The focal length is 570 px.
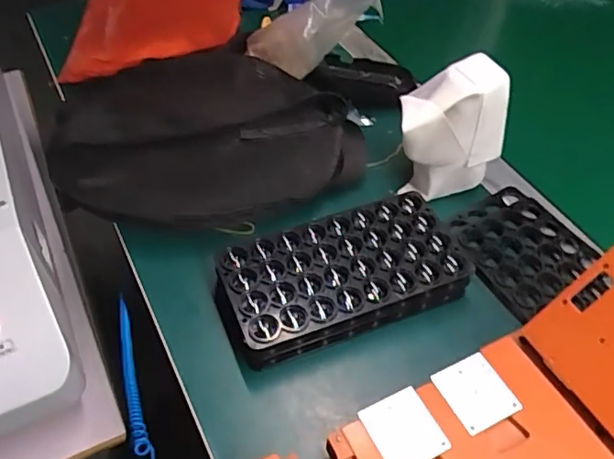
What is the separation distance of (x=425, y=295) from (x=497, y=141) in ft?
0.55

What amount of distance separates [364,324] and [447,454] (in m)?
0.12

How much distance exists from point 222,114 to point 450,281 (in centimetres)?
28.3

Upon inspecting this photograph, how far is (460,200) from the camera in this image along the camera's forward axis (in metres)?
0.56

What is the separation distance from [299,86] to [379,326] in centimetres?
28.5

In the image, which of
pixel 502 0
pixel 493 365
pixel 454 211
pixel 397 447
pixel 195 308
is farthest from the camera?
pixel 502 0

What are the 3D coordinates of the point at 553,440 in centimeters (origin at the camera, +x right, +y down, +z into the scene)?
(16.3, 14.0, 38.0)

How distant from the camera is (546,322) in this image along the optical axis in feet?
1.33

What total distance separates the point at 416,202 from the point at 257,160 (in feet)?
0.53

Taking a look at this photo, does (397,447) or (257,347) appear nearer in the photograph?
(397,447)

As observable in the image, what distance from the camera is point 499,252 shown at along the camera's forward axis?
511 mm

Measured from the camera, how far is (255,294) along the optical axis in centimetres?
44.4

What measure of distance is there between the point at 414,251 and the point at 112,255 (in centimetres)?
52.3

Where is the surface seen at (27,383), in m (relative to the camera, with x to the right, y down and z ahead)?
(-0.277, 0.153, 0.551)

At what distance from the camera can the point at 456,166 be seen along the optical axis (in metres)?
0.53

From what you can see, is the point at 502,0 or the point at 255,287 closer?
the point at 255,287

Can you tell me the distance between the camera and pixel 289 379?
446 millimetres

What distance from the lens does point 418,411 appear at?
388mm

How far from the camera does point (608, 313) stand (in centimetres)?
37.9

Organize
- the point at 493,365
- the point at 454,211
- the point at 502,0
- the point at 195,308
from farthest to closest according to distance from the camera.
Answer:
the point at 502,0 → the point at 454,211 → the point at 195,308 → the point at 493,365

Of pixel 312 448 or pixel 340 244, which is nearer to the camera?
pixel 312 448

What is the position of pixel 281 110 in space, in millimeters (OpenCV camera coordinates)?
(-26, -122, 582)

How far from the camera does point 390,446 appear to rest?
37.0 centimetres
